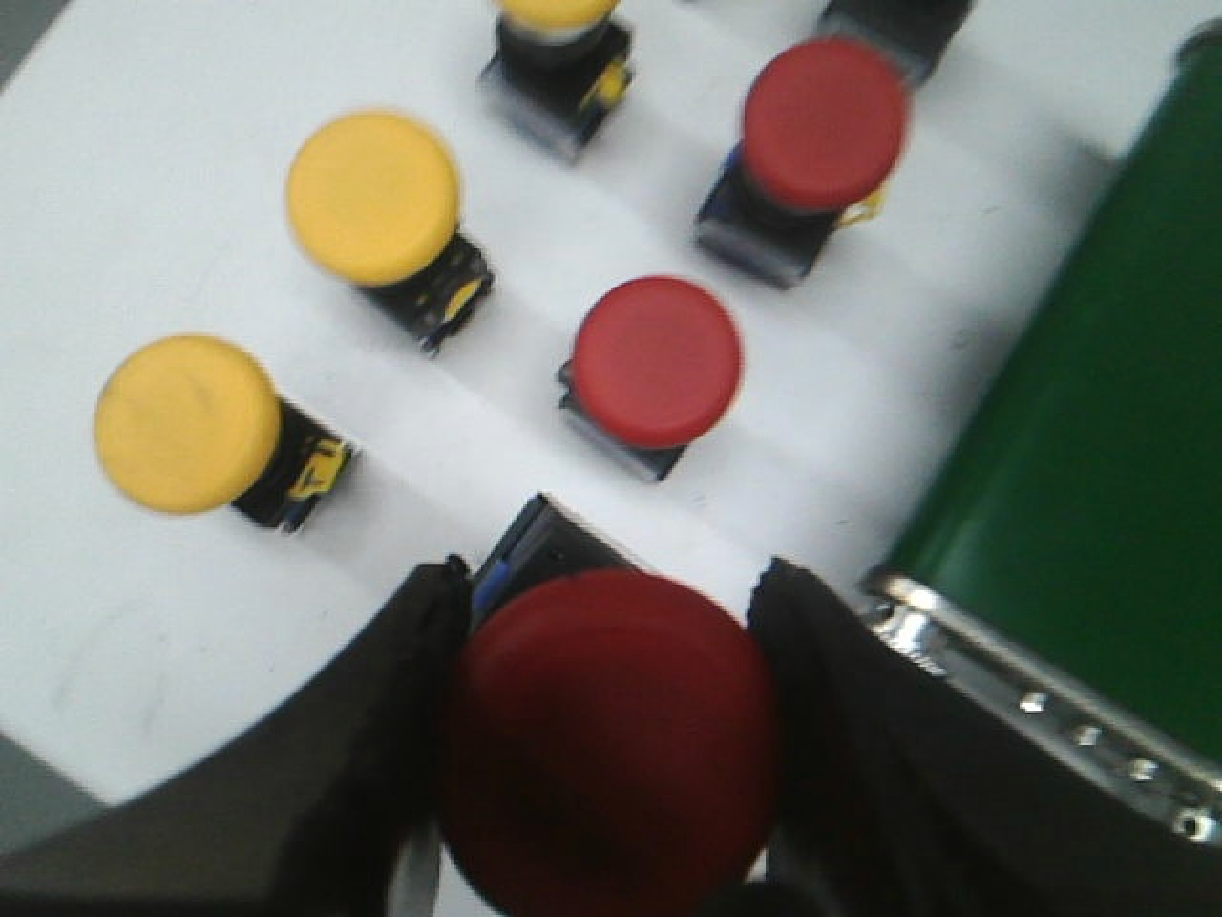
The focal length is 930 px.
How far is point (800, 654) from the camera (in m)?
0.105
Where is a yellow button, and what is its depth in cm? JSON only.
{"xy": [188, 411], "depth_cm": 20.0}
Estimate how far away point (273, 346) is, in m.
0.277
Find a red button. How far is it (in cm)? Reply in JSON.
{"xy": [655, 352], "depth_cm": 20.5}
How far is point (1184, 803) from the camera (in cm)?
22.0
